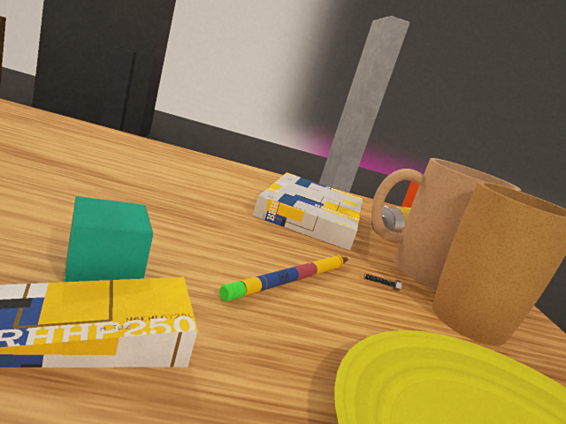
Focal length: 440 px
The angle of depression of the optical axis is 18°.
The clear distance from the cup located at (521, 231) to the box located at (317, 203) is 8.6cm.
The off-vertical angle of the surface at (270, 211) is 0°.
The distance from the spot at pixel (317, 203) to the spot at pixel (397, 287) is 13.1cm.
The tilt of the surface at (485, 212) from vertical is 1°.
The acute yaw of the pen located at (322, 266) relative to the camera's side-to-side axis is 49°.
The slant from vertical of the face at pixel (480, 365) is 68°.
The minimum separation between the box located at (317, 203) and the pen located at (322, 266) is 3.1cm.
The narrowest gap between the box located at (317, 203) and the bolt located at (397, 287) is 5.5cm.
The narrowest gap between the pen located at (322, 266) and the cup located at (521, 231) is 7.4cm.
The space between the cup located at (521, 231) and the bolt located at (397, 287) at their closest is 2.7cm.
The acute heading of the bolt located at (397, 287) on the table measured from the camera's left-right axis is 3°.
